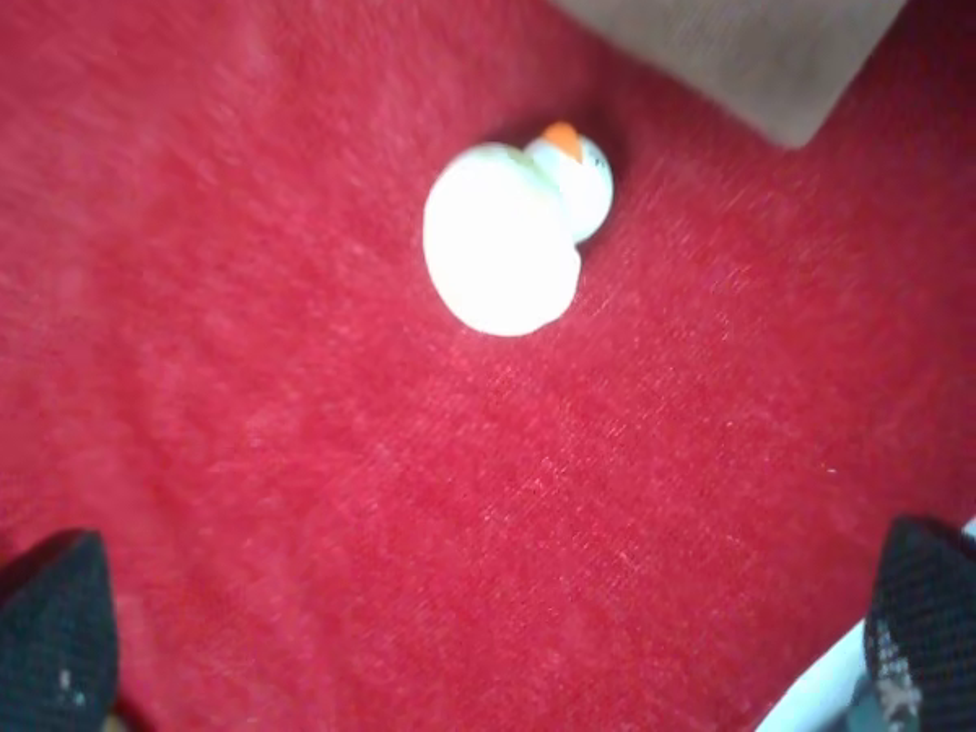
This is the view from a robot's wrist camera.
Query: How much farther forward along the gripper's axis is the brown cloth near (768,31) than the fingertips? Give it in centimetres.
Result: 14.4
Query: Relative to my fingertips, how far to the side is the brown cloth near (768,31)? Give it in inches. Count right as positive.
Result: +2.7
